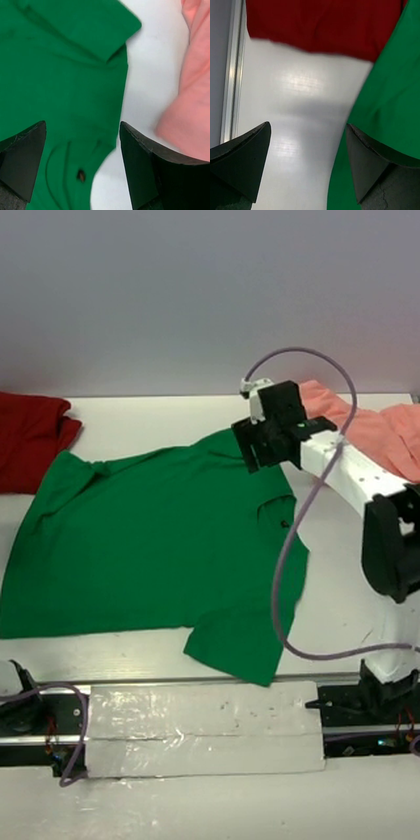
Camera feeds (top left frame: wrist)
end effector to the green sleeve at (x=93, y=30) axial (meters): 0.14
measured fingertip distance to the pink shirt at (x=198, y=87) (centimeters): 20
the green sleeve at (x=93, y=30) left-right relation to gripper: right
